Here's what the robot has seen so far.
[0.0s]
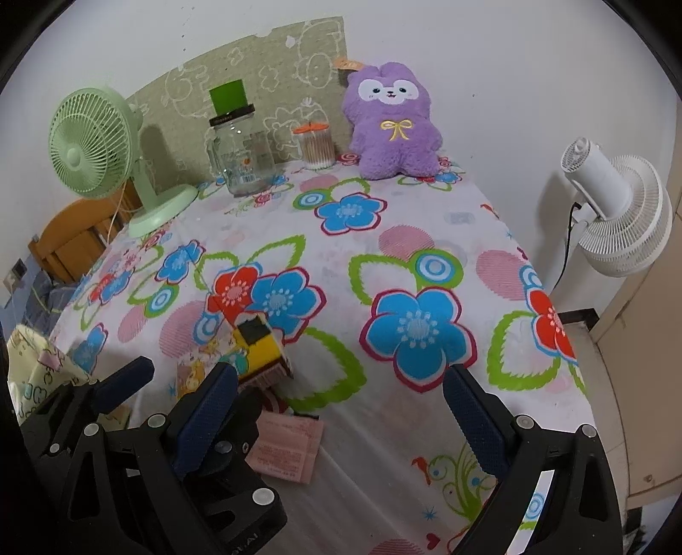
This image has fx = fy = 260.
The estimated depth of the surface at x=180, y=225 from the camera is 36.4 centimeters.
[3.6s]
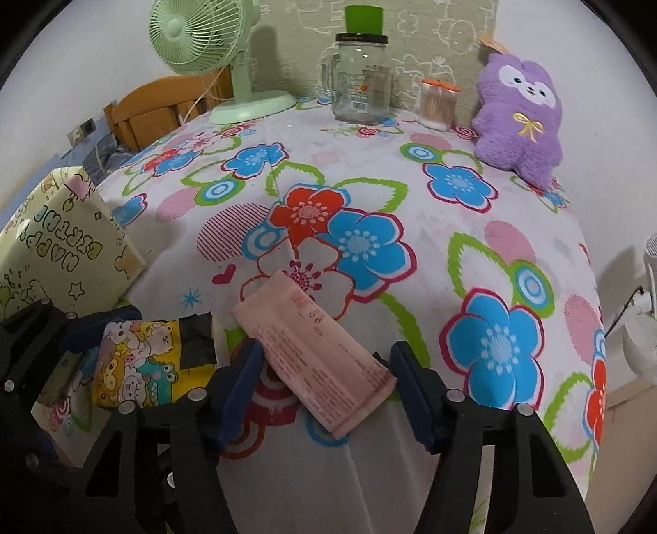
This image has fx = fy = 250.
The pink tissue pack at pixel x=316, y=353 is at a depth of 11.4 centimeters.
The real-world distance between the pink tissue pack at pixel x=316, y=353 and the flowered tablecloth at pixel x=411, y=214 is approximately 13.1 centimeters.
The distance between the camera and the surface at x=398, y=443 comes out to 9.5 centimeters.
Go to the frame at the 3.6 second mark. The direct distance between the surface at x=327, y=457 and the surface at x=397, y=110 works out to 48.0 centimeters.
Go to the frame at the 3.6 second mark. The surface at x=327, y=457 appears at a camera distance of 9.3 centimeters.
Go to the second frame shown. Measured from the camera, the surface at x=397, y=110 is 35.9 centimeters away.
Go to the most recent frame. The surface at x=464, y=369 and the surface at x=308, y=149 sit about 25.8 centimeters from each other.
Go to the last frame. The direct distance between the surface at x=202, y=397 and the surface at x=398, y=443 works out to 8.5 centimeters.
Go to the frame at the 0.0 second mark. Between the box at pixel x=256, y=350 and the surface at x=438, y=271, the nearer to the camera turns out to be the box at pixel x=256, y=350.
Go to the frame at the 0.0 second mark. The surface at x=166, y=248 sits 32.0 centimeters from the camera.
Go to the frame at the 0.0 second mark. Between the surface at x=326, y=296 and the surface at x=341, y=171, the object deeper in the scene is the surface at x=341, y=171.
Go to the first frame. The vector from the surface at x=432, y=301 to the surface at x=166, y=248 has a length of 35.6 centimeters.
